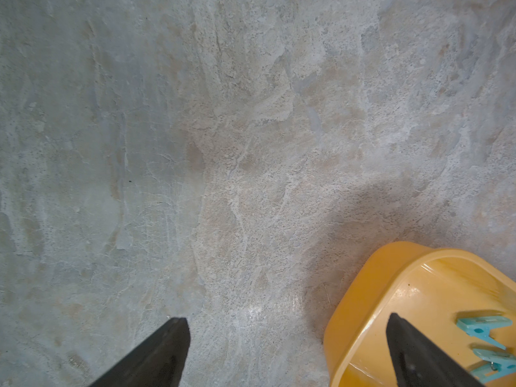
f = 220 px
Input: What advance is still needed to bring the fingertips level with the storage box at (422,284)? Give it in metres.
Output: 0.098
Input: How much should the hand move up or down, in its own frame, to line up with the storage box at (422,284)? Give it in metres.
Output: down: 0.082
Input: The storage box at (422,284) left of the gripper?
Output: No
